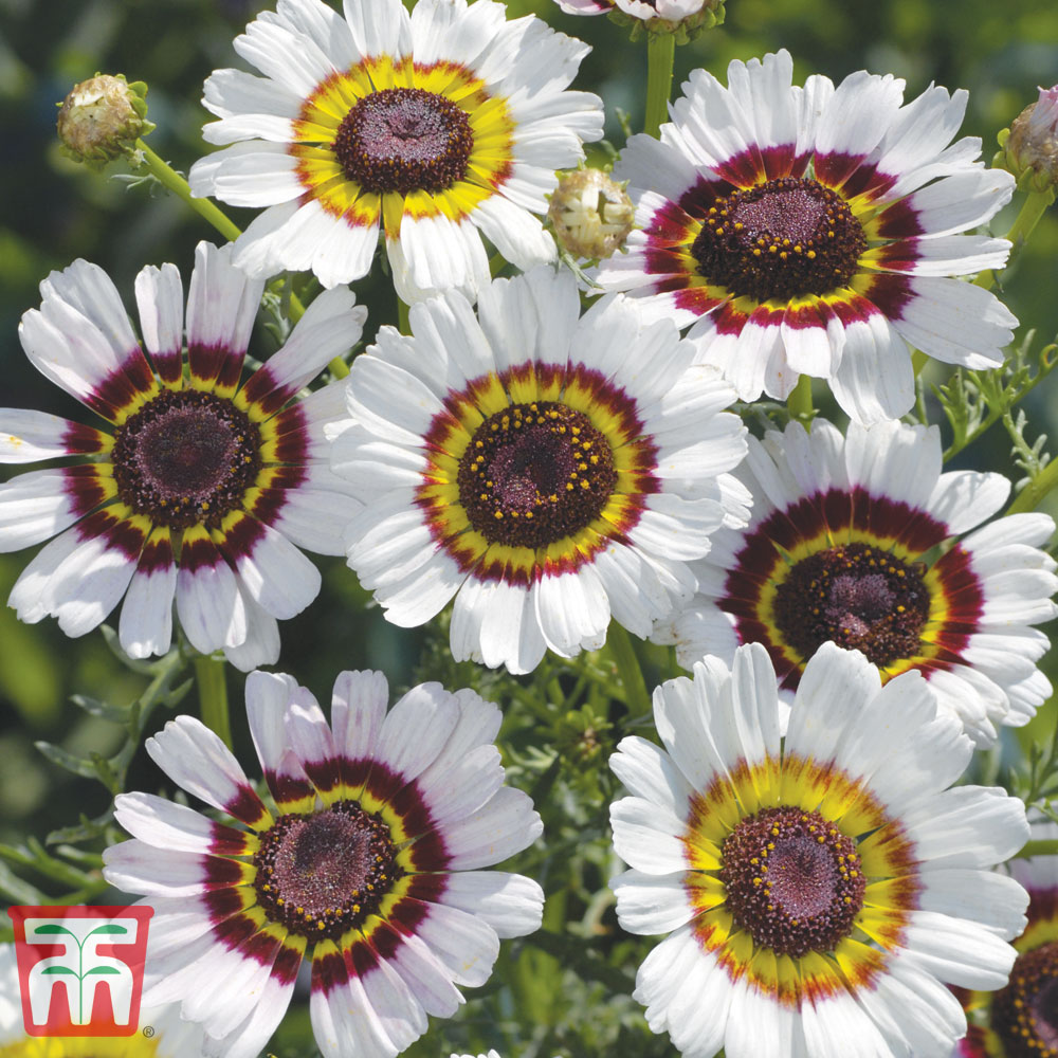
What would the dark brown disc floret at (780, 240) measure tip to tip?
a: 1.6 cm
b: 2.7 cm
b
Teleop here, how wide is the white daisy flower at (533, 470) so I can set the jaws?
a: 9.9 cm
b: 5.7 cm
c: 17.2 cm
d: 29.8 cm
b
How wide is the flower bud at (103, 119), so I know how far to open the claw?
1.4 cm
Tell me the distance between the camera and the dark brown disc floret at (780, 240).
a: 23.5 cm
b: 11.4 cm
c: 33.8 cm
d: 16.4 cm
c
